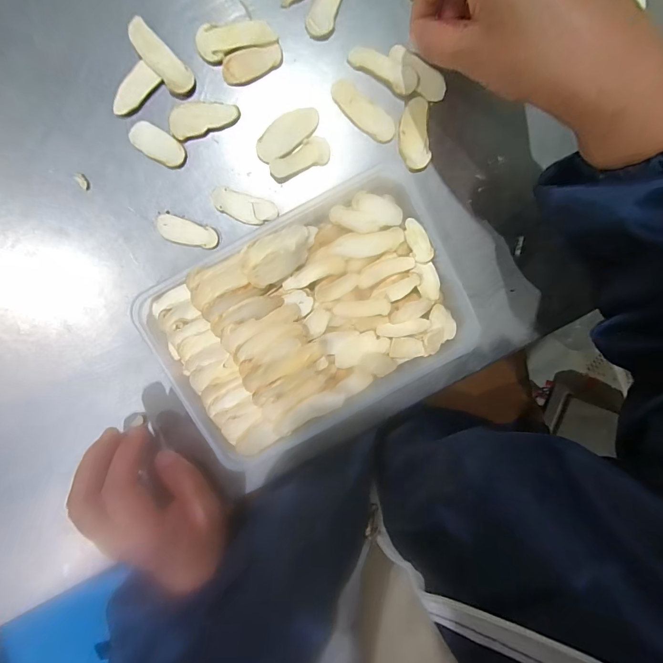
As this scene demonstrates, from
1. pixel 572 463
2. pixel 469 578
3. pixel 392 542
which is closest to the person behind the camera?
pixel 469 578

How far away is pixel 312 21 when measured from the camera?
0.878 ft

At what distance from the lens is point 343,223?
27.7cm

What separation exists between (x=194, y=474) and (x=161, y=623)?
0.103 metres

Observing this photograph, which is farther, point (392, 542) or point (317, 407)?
point (317, 407)

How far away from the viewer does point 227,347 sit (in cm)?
26.5

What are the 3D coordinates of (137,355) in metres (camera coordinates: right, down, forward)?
(-0.158, 0.019, 0.293)

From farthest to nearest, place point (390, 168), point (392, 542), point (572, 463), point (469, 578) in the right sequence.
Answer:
1. point (390, 168)
2. point (572, 463)
3. point (392, 542)
4. point (469, 578)

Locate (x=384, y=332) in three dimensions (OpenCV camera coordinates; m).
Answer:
(0.043, 0.001, 0.288)

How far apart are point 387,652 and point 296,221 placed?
0.256 m

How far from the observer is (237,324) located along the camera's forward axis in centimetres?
26.4

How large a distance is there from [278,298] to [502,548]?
206mm

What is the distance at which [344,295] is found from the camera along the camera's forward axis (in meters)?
0.284

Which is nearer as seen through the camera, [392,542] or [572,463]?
[392,542]

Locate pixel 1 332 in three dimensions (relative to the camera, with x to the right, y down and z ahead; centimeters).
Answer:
(-25.6, 0.1, 27.9)

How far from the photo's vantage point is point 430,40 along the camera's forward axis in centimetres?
22.6

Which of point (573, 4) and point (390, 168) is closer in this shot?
point (573, 4)

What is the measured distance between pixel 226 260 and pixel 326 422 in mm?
150

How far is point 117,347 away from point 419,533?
26.1cm

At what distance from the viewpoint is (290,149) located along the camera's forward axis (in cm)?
27.6

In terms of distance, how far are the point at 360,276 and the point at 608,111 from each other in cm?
16.8

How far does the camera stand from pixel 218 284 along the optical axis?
261 mm

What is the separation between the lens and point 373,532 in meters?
0.197
